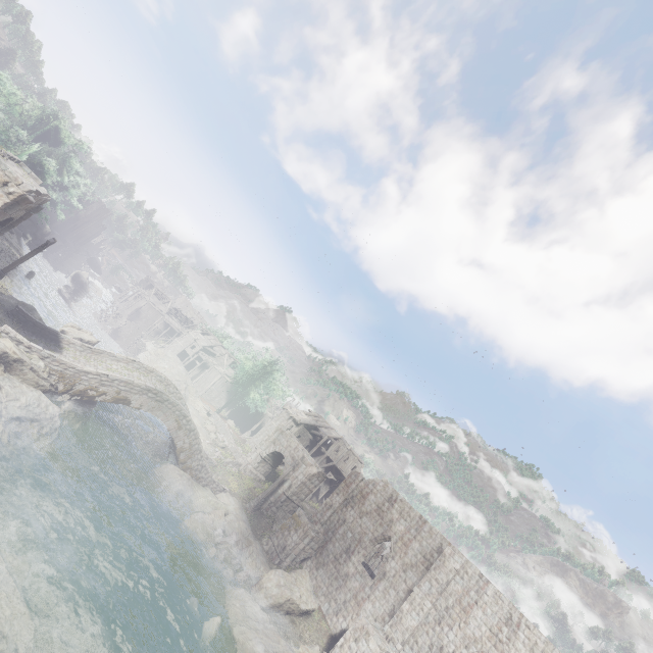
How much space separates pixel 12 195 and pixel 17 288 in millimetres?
18793

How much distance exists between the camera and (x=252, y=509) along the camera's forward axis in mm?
28891

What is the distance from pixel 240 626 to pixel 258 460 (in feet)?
59.9

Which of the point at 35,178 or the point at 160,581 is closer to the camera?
the point at 160,581

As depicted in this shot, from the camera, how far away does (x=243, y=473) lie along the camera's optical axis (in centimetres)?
3431

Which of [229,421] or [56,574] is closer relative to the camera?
[56,574]

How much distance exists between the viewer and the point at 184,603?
1638 cm

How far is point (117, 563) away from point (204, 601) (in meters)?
5.33

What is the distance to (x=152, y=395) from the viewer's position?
2234cm

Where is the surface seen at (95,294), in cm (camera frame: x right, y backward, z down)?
(-4282, -6050, -596)

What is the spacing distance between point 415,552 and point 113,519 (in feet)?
63.9

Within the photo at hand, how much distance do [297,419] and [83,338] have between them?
89.3ft

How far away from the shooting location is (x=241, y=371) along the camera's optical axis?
5422cm

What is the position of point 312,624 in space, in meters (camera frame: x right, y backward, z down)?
(-0.91, -21.50, 19.65)

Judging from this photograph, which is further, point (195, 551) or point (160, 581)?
point (195, 551)

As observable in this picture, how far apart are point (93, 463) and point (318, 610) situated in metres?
18.2

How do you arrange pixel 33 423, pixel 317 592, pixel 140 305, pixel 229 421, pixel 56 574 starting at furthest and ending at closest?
pixel 140 305
pixel 229 421
pixel 317 592
pixel 33 423
pixel 56 574

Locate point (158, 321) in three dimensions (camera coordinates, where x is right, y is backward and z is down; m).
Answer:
(-40.26, -78.31, -1.10)

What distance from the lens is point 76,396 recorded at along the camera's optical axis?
65.0 feet

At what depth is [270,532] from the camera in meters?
27.6

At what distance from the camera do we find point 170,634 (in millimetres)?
14422

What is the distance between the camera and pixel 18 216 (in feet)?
59.7

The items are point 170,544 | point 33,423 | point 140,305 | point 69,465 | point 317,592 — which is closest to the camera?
point 33,423
